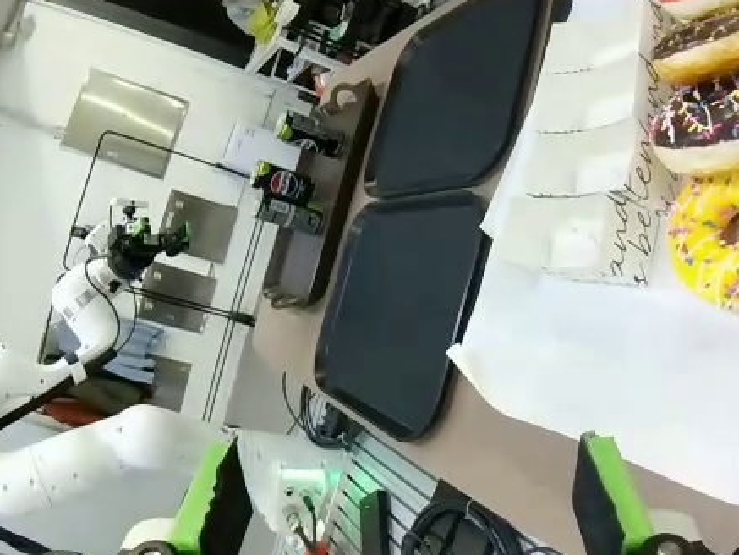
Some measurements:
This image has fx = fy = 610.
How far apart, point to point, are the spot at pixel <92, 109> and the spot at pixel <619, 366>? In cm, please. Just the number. 445.6
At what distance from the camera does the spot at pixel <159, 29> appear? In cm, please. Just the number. 420.1
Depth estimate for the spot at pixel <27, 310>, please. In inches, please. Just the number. 154.5
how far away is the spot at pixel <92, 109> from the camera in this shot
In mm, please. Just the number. 4041
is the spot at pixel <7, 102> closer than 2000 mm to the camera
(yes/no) No
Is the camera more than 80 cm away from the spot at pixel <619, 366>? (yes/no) No
